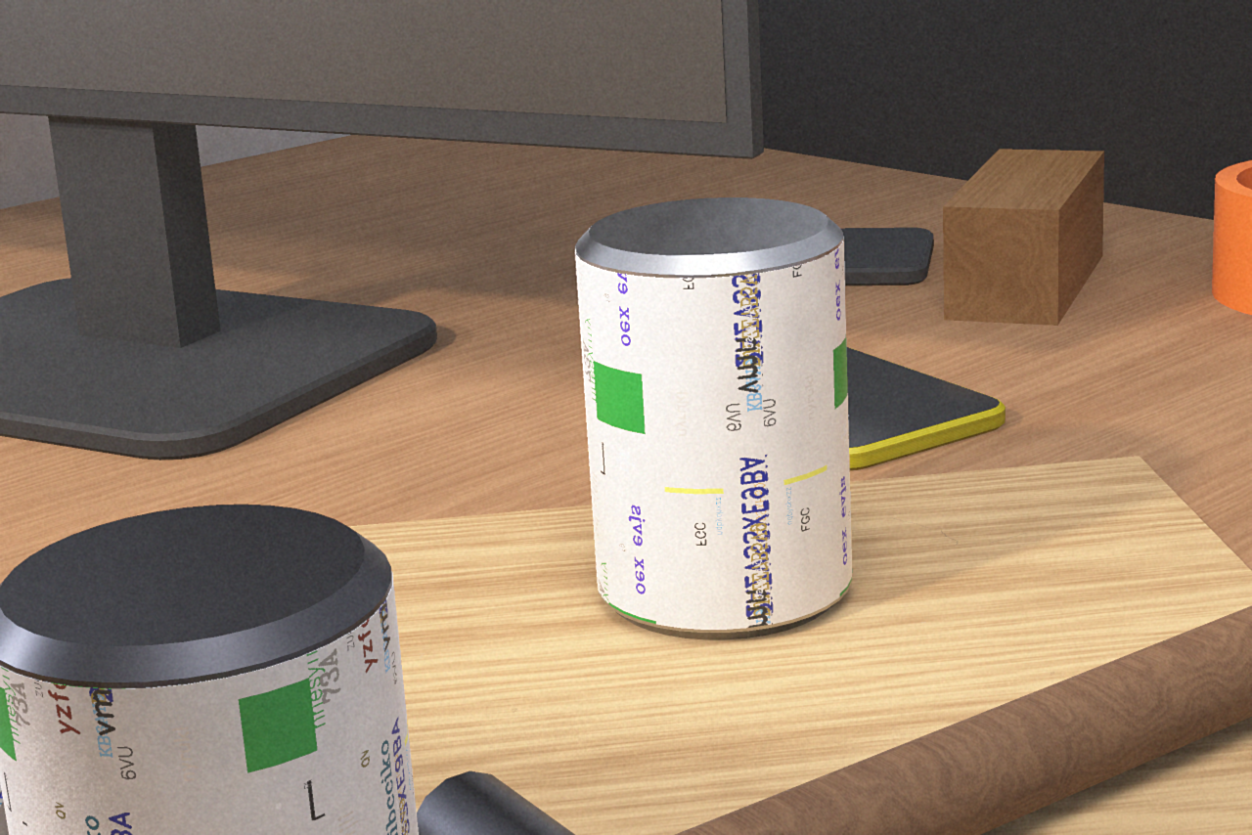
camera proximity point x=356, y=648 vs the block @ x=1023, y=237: point x=356, y=648
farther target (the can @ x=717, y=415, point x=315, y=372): point x=315, y=372
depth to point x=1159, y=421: 75.4 centimetres
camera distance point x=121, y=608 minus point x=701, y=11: -36.5 centimetres
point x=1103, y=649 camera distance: 58.1 centimetres
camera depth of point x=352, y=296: 97.3 centimetres
